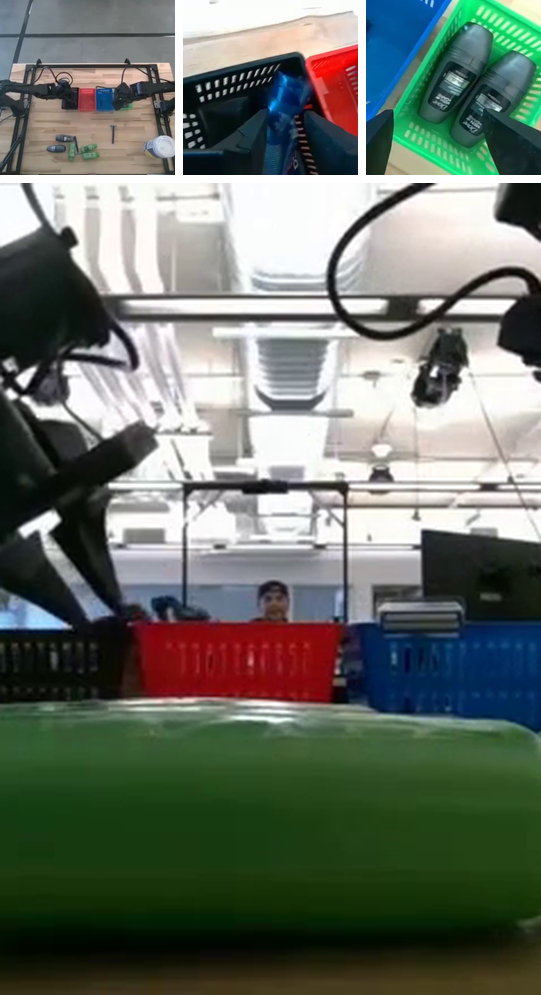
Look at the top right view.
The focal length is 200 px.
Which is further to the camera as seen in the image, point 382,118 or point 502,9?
point 502,9

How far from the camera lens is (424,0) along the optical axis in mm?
218

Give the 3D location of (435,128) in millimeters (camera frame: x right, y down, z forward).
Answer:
(-22, 48, 227)

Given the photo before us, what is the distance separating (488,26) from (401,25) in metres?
0.096

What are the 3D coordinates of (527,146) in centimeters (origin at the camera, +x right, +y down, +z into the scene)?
(2.5, 2.1, 7.3)

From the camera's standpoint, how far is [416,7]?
22.4 centimetres

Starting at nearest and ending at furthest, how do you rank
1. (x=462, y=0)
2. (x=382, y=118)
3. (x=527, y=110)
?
(x=382, y=118) → (x=462, y=0) → (x=527, y=110)

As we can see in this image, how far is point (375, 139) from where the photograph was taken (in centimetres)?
7.2

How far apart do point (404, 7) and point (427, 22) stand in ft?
0.106

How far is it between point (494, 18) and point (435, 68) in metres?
0.073

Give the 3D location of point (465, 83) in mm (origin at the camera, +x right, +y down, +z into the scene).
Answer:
(11, -4, 197)

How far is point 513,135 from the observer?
81 mm

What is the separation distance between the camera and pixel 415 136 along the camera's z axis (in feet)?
0.627

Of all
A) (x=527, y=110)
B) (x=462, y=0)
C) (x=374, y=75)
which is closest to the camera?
(x=462, y=0)

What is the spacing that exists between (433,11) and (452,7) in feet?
0.082

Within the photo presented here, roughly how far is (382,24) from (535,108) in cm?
18.3

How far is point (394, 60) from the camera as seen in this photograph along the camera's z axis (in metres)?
0.222

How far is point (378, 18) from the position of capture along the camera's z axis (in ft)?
0.719

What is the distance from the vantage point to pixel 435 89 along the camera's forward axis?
196 mm

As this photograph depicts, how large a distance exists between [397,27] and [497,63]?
118 millimetres

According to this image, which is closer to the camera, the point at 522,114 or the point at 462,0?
the point at 462,0

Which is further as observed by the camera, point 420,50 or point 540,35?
point 420,50

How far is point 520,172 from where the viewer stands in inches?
3.06
